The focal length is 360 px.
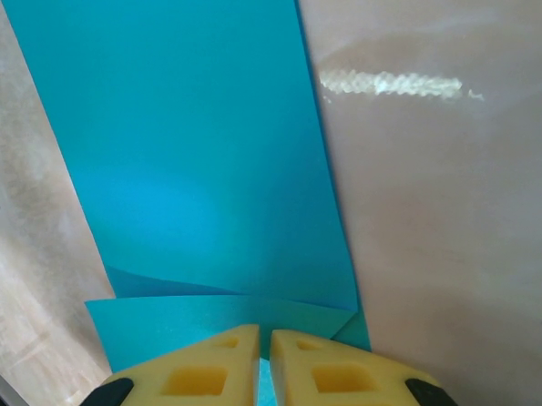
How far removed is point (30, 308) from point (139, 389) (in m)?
0.181

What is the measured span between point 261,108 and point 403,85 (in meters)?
0.027

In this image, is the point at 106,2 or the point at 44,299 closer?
the point at 106,2

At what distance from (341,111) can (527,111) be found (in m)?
0.027

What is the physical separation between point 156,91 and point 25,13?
6.4cm

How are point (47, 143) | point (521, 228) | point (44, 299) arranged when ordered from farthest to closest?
1. point (44, 299)
2. point (47, 143)
3. point (521, 228)

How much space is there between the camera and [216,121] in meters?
0.078

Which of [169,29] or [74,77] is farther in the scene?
[74,77]

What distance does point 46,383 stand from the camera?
8.90 inches

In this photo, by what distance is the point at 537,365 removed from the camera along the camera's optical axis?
57mm

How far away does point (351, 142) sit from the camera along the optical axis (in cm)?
6.4

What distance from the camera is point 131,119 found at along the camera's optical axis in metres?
0.095

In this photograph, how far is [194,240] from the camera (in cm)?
9.5

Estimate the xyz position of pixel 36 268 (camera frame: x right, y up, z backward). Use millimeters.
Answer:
(-115, -32, -174)

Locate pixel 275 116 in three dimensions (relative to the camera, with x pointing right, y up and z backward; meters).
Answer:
(0.001, 0.017, -0.069)

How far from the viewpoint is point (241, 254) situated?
8.6cm

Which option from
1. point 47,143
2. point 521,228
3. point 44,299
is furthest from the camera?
point 44,299

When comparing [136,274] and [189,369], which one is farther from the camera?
[136,274]

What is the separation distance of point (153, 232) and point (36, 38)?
72mm

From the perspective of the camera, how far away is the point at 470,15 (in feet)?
0.161

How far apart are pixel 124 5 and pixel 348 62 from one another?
5.8 centimetres

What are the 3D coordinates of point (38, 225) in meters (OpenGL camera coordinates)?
(-0.104, -0.010, -0.158)

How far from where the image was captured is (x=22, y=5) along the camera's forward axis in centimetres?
11.1
